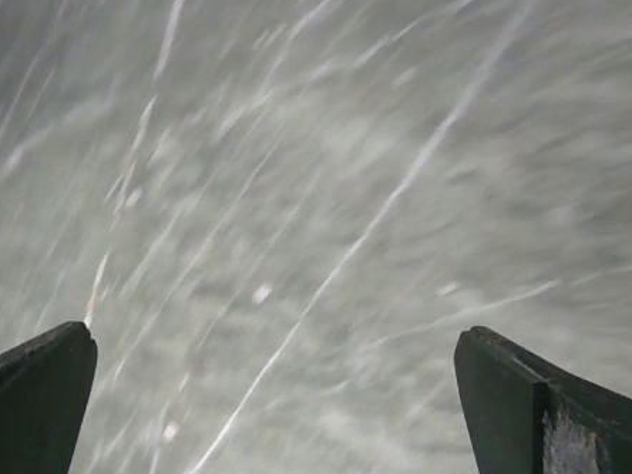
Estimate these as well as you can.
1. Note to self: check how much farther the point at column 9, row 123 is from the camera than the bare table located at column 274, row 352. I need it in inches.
5.0
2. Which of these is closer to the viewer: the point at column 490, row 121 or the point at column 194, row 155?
point at column 490, row 121
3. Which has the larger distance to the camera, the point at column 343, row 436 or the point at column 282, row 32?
point at column 282, row 32
